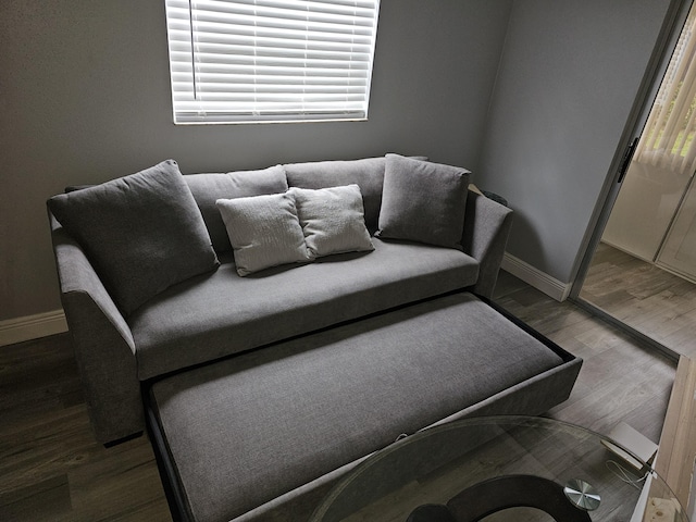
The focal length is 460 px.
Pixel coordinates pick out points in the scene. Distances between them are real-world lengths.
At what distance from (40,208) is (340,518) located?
1918 millimetres

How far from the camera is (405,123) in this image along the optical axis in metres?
2.98

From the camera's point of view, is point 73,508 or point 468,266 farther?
point 468,266

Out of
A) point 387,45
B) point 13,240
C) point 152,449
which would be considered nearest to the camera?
point 152,449

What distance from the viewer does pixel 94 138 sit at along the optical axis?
2.10 meters

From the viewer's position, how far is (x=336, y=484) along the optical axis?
1275 millimetres

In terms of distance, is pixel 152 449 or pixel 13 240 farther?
pixel 13 240

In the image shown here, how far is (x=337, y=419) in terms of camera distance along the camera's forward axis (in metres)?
1.54

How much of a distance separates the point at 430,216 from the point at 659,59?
1.43m

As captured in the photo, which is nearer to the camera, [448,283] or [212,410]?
[212,410]

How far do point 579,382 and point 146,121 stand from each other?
8.14 feet

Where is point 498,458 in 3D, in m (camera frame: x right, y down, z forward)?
(0.45, 0.59, 1.36)

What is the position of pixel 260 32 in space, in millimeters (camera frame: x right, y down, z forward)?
(-441, -1154, 2307)

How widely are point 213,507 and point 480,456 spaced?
773mm

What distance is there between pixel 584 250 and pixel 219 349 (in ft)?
7.62

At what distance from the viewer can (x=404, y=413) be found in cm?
160

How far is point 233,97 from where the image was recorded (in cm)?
240

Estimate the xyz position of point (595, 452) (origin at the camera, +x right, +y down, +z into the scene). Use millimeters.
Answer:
(749, 581, 1385)

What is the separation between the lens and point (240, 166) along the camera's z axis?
2.52 m

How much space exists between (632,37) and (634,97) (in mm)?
307

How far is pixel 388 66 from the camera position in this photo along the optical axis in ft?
8.98

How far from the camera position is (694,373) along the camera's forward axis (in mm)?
2355

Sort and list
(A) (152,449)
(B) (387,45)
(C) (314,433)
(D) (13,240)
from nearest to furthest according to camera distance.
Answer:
(C) (314,433), (A) (152,449), (D) (13,240), (B) (387,45)
